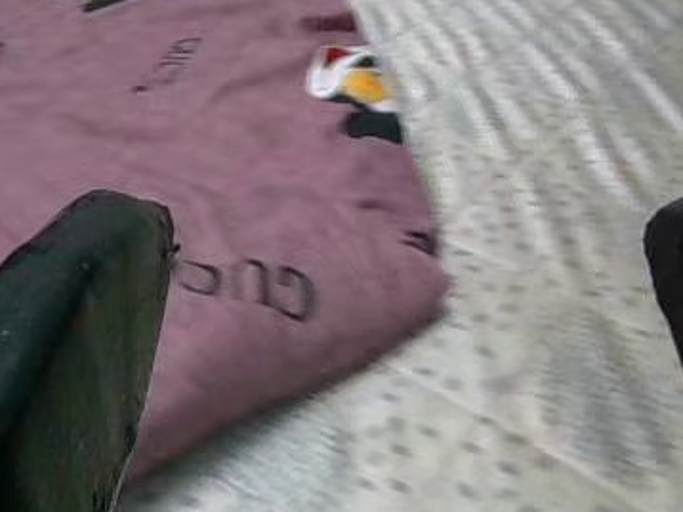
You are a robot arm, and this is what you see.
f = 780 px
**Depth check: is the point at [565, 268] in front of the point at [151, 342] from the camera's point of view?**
No

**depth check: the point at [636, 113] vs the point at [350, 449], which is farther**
The point at [636, 113]

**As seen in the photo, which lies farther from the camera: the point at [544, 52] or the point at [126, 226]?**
The point at [544, 52]

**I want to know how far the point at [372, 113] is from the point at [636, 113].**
20.6cm

